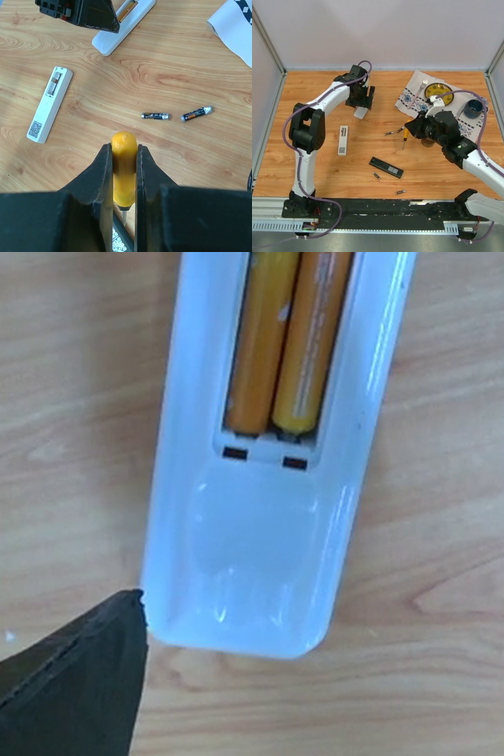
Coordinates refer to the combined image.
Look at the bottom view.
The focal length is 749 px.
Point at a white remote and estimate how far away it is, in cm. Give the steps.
Pixel: (278, 527)
Endpoints: (169, 356), (385, 384)
Size in pixels = sqrt((385 - 169)^2 + (384 - 356)^2) = 218 px
Physical size: about 4.8 cm
Distance = focal length * physical size / size in pixels = 749 * 4.8 / 218 = 16.5 cm
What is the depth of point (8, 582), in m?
0.20
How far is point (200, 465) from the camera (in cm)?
16.6
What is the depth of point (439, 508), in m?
0.20
